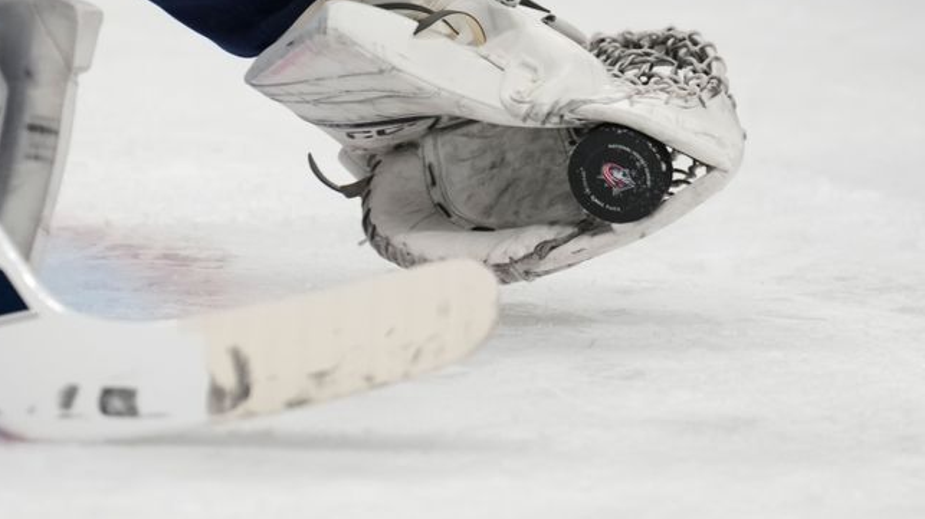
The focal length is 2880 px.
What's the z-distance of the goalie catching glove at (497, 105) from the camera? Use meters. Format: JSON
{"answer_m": 2.13}
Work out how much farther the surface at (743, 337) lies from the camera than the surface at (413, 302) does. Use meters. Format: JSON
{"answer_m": 0.34}
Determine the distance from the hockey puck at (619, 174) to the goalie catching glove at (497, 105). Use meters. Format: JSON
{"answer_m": 0.11}
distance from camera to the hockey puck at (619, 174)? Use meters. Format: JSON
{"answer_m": 2.10}
